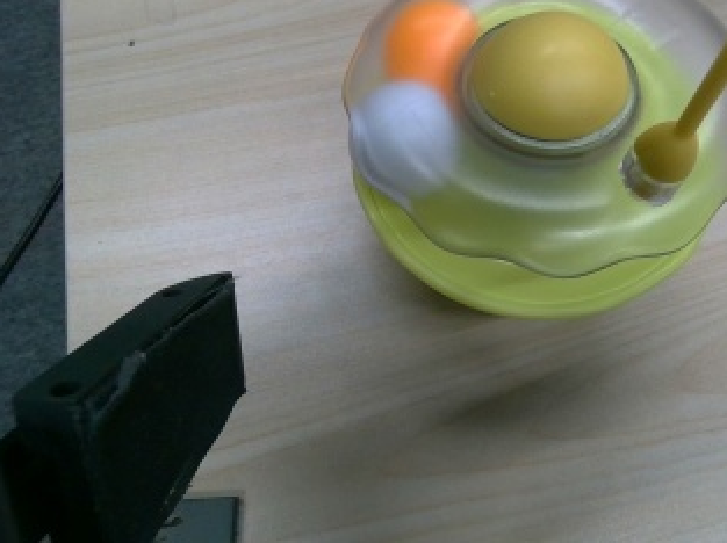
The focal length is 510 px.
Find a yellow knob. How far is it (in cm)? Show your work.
Position in the image: (551, 73)
Endpoints: (494, 117), (607, 35)
Apparent size = √((607 − 494)² + (117 − 35)²) = 140 px
True size ≈ 2.8 cm
Distance from the camera = focal length × true size / apparent size = 510 × 2.8 / 140 = 10.2 cm
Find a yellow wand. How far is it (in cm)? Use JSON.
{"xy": [723, 66], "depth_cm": 6.7}
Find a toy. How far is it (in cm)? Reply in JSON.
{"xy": [553, 149], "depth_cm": 9.5}
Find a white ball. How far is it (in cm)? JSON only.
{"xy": [407, 131], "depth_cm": 10.0}
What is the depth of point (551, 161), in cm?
9.5
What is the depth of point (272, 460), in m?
0.127
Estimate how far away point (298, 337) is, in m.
0.138
